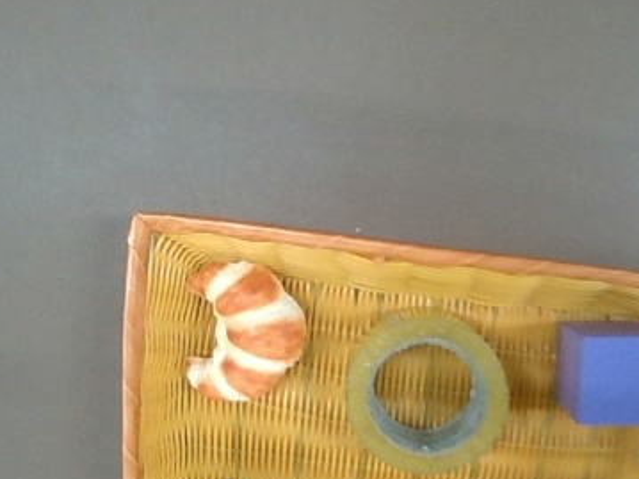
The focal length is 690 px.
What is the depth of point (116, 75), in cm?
48.4
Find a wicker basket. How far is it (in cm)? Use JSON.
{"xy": [285, 446], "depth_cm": 52.8}
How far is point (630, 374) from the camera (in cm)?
45.2
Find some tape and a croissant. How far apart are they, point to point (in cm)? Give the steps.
Tape: pixel (412, 449), depth: about 48.2 cm
Croissant: pixel (260, 324), depth: about 46.3 cm
Gap across the image: about 13.4 cm
Depth gap = 48.2 - 46.3 = 1.9 cm
Straight-line distance = sqrt(gap across the image^2 + depth gap^2) = sqrt(13.4^2 + 1.9^2) = 13.5 cm
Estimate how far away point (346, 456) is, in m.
0.53
